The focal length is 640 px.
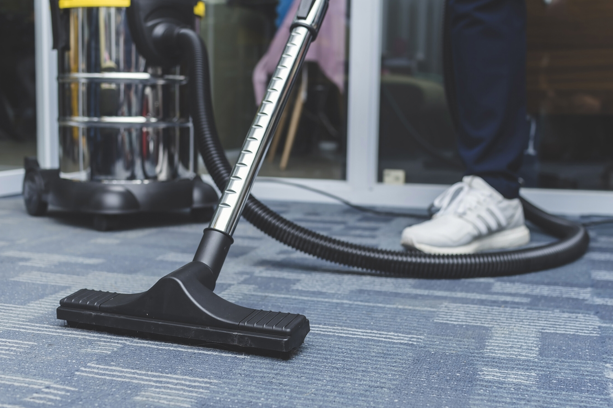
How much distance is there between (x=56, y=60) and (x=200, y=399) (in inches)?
58.1

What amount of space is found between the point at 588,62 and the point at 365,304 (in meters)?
1.31

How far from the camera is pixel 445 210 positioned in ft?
4.03

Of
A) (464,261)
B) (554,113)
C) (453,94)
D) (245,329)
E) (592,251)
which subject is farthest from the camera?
(554,113)

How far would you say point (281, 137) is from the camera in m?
2.06

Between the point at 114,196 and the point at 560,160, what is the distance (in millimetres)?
1268

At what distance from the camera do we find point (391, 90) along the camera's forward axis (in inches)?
76.7

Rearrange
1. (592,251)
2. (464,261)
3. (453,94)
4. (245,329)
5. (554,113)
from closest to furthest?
(245,329) < (464,261) < (592,251) < (453,94) < (554,113)

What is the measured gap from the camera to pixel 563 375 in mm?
627

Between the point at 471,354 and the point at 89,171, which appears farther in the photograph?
the point at 89,171

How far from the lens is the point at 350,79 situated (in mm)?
1932

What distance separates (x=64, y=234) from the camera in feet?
4.36

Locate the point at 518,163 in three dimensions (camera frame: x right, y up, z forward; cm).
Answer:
(41, 8, 122)

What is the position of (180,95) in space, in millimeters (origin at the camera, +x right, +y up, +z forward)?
(-301, 260, 1516)

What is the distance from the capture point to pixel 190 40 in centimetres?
130

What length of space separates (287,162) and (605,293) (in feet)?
4.05

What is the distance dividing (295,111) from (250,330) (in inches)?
58.1

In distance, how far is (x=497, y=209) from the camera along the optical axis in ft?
3.92

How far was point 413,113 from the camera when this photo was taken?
6.39 ft

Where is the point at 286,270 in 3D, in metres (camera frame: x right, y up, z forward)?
(-0.03, -0.11, 1.07)

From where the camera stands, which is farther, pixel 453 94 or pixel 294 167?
pixel 294 167

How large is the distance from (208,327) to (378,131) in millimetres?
1391

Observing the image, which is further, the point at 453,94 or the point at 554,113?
the point at 554,113
